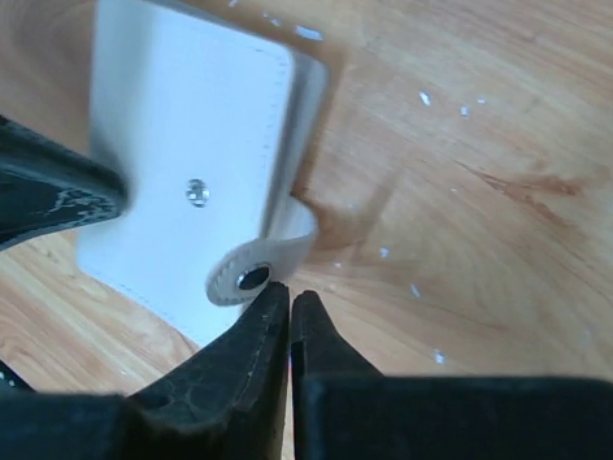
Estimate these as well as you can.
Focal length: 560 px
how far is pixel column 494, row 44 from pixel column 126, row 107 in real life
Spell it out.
Eleven centimetres.
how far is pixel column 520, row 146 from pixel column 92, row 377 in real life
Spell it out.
Twenty centimetres.
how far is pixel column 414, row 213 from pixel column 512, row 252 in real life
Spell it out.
Three centimetres.
